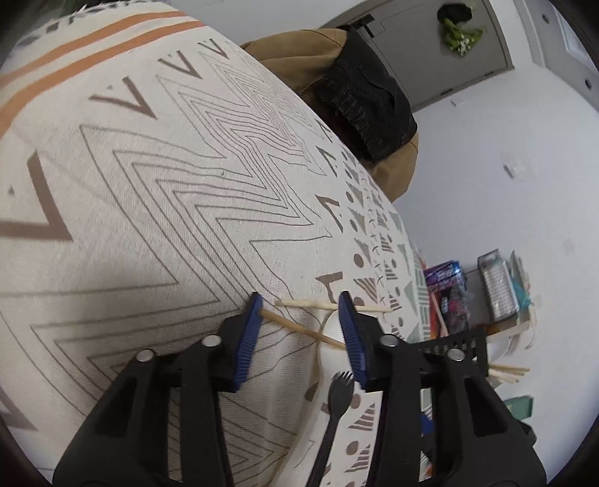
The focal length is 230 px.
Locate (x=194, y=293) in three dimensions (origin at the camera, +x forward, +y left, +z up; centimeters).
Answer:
(9.6, 4.8, -2.4)

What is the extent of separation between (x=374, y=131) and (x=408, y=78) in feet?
4.201

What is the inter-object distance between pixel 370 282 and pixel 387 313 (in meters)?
0.055

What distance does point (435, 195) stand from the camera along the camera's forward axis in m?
1.051

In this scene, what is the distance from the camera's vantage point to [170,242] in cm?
9.4

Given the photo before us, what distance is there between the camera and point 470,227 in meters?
0.855

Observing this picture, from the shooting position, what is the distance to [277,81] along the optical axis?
0.267m

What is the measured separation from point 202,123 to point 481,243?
1101mm

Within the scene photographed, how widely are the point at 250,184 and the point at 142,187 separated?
75 millimetres

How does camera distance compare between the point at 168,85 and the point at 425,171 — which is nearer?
the point at 168,85

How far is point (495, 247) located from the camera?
73.0cm

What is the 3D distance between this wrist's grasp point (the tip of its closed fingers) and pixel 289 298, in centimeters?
1.4

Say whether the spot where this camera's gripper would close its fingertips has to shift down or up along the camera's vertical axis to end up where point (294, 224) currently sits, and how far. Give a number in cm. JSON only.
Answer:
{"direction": "up", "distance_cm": 4.6}

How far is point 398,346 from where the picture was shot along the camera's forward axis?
0.240ft

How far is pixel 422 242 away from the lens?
1.018 m

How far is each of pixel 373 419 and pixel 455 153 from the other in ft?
4.498

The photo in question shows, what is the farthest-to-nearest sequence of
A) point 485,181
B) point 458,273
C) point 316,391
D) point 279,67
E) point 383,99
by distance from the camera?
point 485,181 > point 458,273 > point 383,99 > point 279,67 > point 316,391

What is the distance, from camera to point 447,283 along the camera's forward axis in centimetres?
47.0

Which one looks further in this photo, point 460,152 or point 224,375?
point 460,152

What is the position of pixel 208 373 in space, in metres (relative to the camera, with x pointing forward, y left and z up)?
(0.061, 0.029, -0.043)

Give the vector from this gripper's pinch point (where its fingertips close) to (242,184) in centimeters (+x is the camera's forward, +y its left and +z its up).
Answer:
(1.3, 3.7, 7.1)

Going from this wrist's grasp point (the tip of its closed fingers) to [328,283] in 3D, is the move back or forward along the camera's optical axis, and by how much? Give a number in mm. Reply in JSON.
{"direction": "forward", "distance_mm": 51}

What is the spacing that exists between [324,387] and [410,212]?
1173 mm

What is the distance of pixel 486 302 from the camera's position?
0.647m

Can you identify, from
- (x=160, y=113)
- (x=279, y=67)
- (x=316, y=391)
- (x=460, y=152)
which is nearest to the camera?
(x=160, y=113)

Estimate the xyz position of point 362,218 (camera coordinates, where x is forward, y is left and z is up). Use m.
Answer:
(0.306, -0.087, 0.030)

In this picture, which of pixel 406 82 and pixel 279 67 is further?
pixel 406 82
